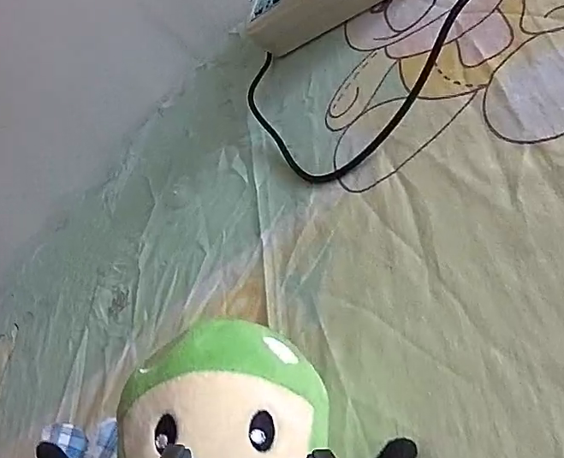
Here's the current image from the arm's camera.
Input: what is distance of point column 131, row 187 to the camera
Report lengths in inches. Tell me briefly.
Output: Looks like 22.4 inches.
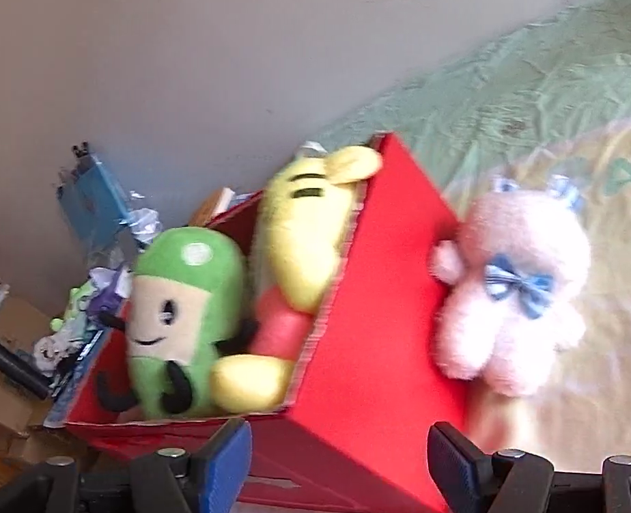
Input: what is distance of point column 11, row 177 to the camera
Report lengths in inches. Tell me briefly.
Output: Looks like 47.4 inches.
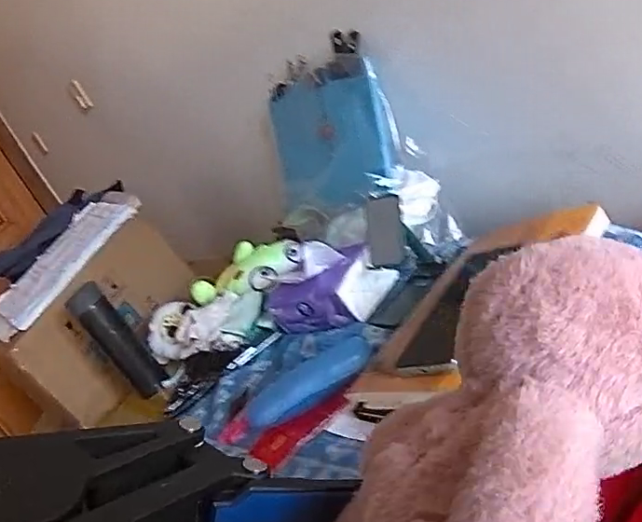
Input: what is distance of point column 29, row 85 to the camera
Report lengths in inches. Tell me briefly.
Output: Looks like 75.9 inches.
